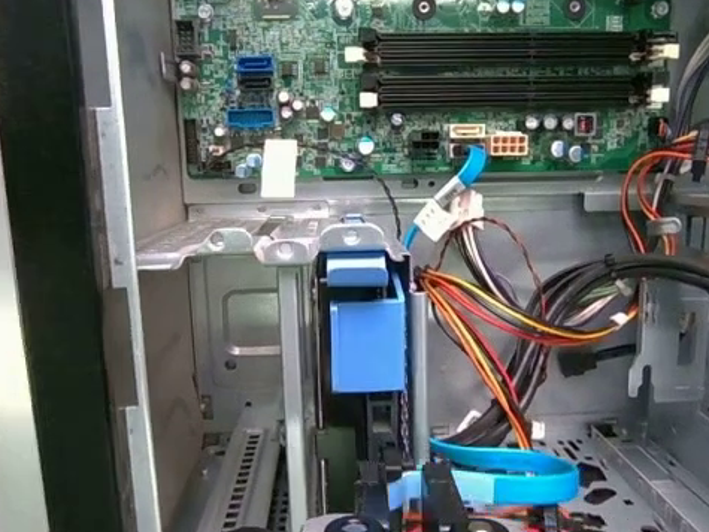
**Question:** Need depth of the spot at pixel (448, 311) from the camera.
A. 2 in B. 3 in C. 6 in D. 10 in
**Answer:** D

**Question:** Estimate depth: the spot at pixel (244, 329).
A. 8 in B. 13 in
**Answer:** B

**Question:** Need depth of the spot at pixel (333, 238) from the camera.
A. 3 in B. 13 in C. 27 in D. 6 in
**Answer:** D

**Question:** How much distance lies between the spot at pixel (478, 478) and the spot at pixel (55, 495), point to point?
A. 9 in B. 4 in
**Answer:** B

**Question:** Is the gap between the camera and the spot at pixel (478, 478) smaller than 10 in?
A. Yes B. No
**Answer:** A

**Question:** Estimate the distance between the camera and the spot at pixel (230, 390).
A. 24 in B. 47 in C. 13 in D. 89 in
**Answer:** C

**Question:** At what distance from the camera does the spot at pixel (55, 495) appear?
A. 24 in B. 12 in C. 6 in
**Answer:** C

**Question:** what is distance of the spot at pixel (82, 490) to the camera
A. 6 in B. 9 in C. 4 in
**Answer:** A

